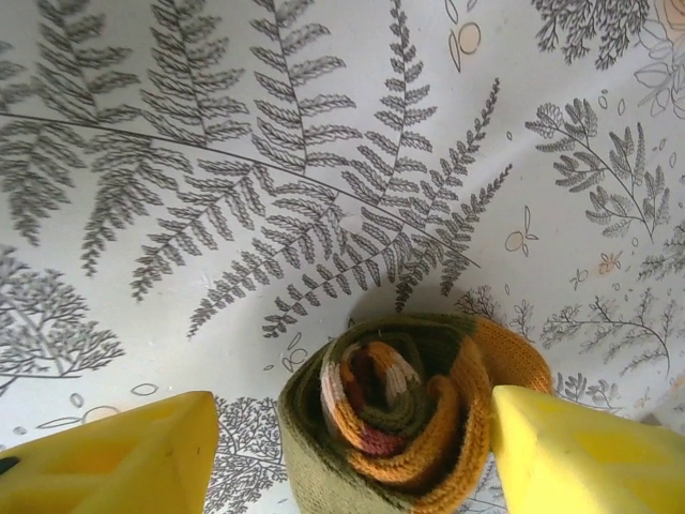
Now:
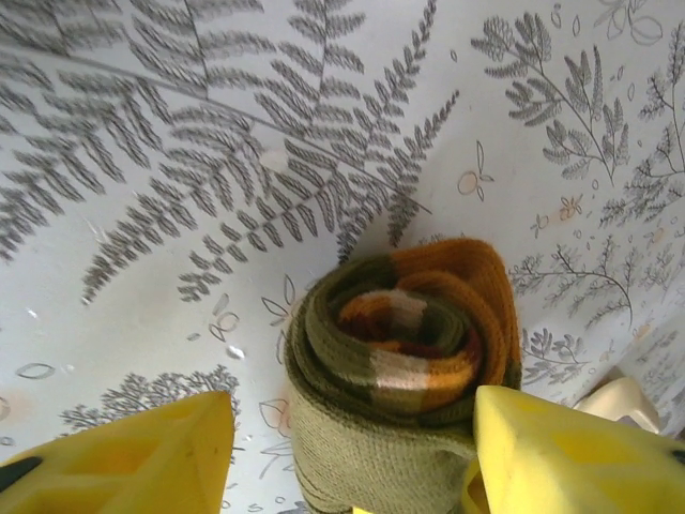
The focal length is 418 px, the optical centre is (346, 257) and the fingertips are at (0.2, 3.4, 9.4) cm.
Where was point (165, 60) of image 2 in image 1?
[276, 148]
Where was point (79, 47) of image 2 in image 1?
[215, 141]
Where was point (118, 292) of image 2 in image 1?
[215, 328]
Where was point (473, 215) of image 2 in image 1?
[518, 269]
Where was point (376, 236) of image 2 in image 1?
[430, 286]
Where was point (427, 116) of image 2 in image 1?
[482, 185]
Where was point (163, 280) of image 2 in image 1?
[251, 319]
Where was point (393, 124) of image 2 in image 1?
[452, 193]
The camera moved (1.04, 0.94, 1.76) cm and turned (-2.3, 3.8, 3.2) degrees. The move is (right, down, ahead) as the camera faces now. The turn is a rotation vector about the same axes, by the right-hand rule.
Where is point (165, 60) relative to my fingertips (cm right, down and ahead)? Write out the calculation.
Match in image 1: (276, 148)
Lens distortion: small
Without the rotation = (276, 148) rotated by (2.3, -3.8, -3.2) degrees = (240, 133)
Shift in x = 240 - 165 = 75 px
Pixels from centre = 240 - 346 = -106 px
Depth = (focal length * move right - pixels from centre * move ahead) / shift = (418 * 1.04 - (-106) * 1.76) / 75 = (434.72 - (-186.56)) / 75 = 621.28 / 75 = 8.3 cm
Right of the camera = (x - centre x) * depth / focal length = (165 - 346) * 8.3 / 418 = -3.6 cm
Down from the camera = (y - centre y) * depth / focal length = (60 - 257) * 8.3 / 418 = -3.9 cm
From the fingertips = (right, down, depth) - fingertips = (-3.6, -3.9, 8.3) - (0.2, 3.4, 9.4) = (-3.8, -7.3, -1.1) cm
Would closing now pinch that exact spot? no
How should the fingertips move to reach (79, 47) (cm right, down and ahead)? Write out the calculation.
Match in image 1: (215, 141)
Lens distortion: small
Without the rotation = (215, 141) rotated by (2.3, -3.8, -3.2) degrees = (175, 128)
Shift in x = 175 - 79 = 96 px
Pixels from centre = 175 - 346 = -171 px
Depth = (focal length * move right - pixels from centre * move ahead) / shift = (418 * 1.04 - (-171) * 1.76) / 96 = (434.72 - (-300.96)) / 96 = 735.68 / 96 = 7.7 cm
Right of the camera = (x - centre x) * depth / focal length = (79 - 346) * 7.7 / 418 = -4.9 cm
Down from the camera = (y - centre y) * depth / focal length = (47 - 257) * 7.7 / 418 = -3.9 cm
From the fingertips = (right, down, depth) - fingertips = (-4.9, -3.9, 7.7) - (0.2, 3.4, 9.4) = (-5.1, -7.3, -1.7) cm
Would closing now pinch that exact spot? no
